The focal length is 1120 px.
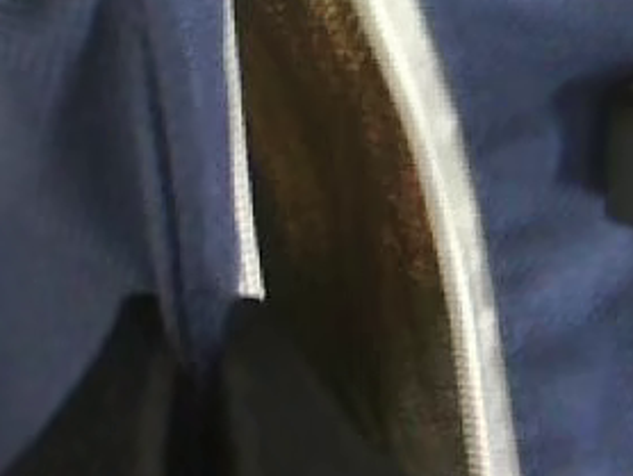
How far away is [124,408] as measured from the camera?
92 mm

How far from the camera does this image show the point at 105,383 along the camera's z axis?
96mm

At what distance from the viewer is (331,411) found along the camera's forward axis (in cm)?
9.5

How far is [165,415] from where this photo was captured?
0.307 feet
